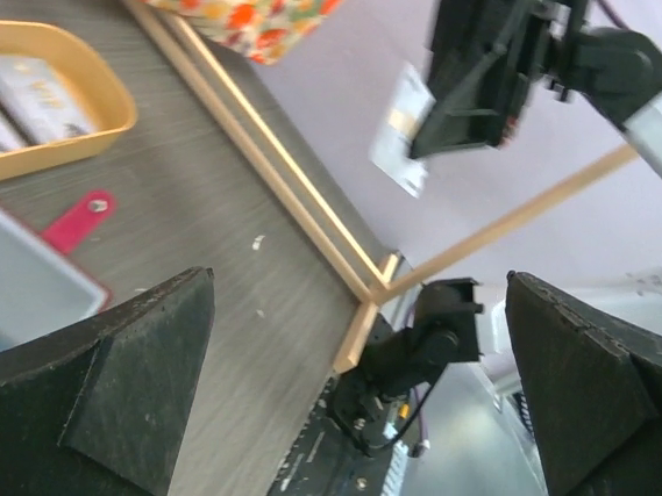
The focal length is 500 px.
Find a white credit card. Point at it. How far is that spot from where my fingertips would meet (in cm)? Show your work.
Where the fingertips would meet: at (359, 281), depth: about 14.9 cm
White credit card: at (410, 105), depth: about 27.0 cm
Forward = object depth - fingertip depth = 27.0 - 14.9 = 12.1 cm
Right of the fingertips: about 2.5 cm
Down from the fingertips: about -8.0 cm
Distance = sqrt(forward^2 + right^2 + down^2) = sqrt(12.1^2 + 2.5^2 + (-8.0)^2) = 14.7 cm
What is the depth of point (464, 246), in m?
0.589
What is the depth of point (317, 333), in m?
0.532
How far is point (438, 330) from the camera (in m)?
0.483
